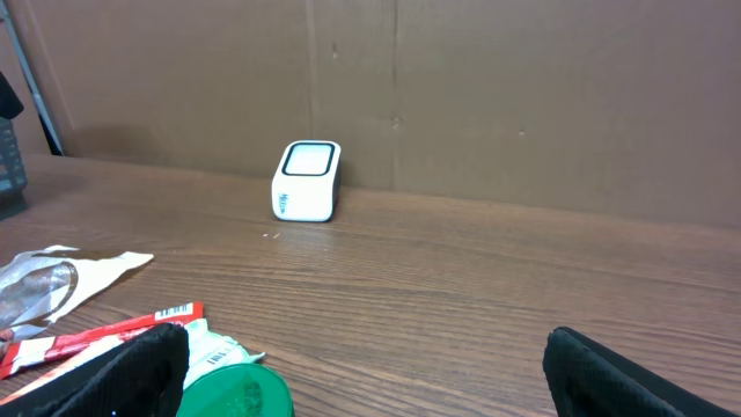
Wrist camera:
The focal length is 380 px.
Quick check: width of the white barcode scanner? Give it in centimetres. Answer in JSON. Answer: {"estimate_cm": 9.5}
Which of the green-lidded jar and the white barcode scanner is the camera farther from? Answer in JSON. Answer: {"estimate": "white barcode scanner"}
